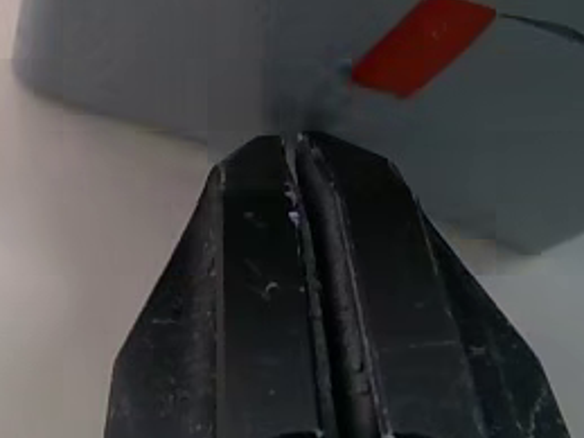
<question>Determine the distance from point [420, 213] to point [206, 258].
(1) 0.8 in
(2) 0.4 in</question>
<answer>1</answer>
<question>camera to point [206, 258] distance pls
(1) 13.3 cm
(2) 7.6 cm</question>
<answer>2</answer>
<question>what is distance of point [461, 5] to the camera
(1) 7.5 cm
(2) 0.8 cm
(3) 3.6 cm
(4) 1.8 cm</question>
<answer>1</answer>
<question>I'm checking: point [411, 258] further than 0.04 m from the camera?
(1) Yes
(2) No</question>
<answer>1</answer>
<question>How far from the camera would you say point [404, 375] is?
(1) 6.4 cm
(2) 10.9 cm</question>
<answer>1</answer>
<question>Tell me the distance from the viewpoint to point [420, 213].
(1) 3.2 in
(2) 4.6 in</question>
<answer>1</answer>
